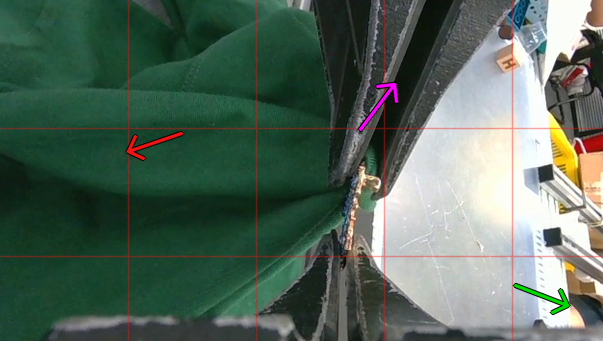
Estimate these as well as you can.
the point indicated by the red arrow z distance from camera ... 17.8 cm
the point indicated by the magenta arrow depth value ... 12.3 cm
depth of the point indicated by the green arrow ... 60.5 cm
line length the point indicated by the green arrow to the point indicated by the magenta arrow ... 66.9 cm
